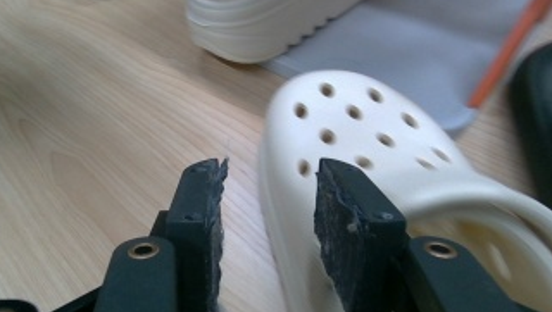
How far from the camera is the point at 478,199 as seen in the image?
0.112 meters

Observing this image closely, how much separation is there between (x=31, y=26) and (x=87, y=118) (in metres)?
0.183

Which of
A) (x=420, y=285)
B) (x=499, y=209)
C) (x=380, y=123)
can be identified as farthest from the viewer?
(x=380, y=123)

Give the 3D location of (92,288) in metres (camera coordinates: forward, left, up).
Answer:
(0.206, 0.107, -0.077)

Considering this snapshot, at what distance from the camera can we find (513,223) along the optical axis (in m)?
0.120

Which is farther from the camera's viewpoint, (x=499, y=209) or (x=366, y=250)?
(x=499, y=209)

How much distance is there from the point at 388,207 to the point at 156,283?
0.159 ft

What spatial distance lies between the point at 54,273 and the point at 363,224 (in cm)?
21.3

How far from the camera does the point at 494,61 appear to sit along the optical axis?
0.243 meters

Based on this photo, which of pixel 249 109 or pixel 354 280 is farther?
pixel 249 109

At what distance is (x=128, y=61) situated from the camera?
334 millimetres

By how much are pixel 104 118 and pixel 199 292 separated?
256mm

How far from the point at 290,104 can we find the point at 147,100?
15.6 cm

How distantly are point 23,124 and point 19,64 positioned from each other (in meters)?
0.092

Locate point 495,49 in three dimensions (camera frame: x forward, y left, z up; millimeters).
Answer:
(289, -157, 77)

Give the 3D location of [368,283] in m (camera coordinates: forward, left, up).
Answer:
(0.077, -0.019, -0.026)

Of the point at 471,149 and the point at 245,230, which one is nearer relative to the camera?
the point at 245,230

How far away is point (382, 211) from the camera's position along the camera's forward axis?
0.256ft

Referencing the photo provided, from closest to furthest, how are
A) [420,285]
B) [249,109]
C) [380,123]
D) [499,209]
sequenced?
[420,285], [499,209], [380,123], [249,109]

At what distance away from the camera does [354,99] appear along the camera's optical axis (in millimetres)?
193

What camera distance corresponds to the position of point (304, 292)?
134 mm

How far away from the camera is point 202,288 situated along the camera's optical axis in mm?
74

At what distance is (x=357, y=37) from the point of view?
31.0cm
